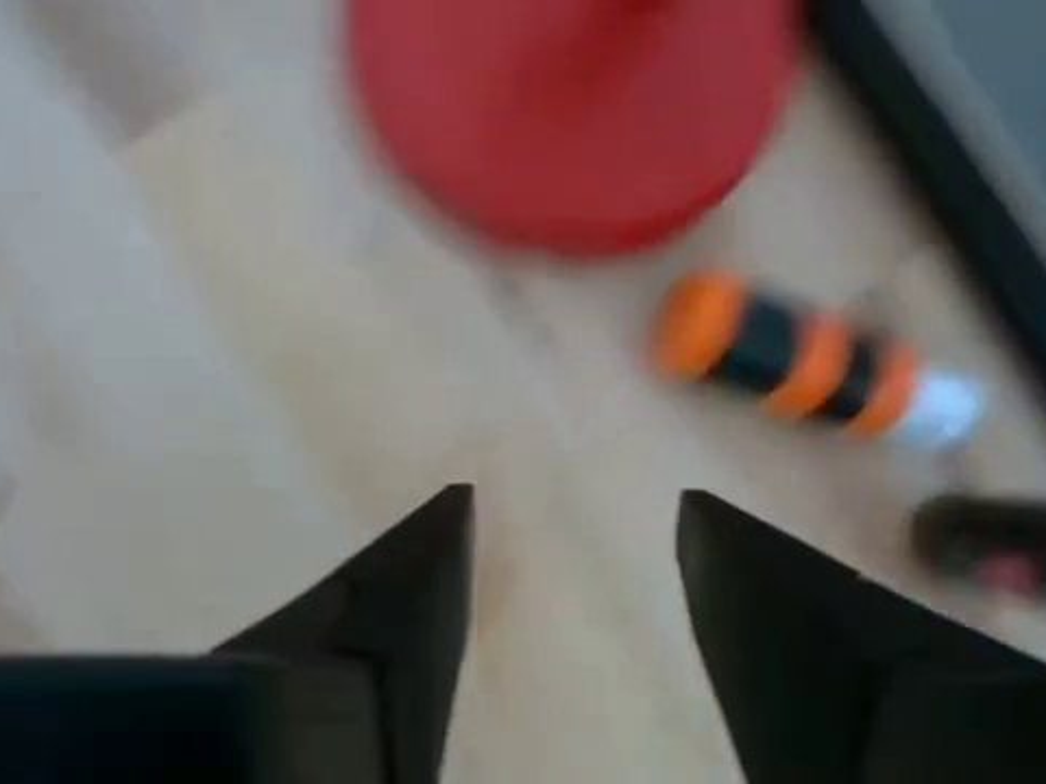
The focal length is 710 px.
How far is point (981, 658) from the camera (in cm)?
5.8
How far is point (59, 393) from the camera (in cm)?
21.0
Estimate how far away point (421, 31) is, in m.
0.209
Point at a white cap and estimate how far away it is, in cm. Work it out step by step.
Position in the image: (935, 425)
Edge pixels: (922, 447), (962, 374)
Span in pixels = √((962 − 922)² + (447 − 374)²) = 83 px
True span ≈ 2.9 cm
Depth = focal length × true span ÷ span in pixels = 710 × 2.9 ÷ 83 = 24.8 cm
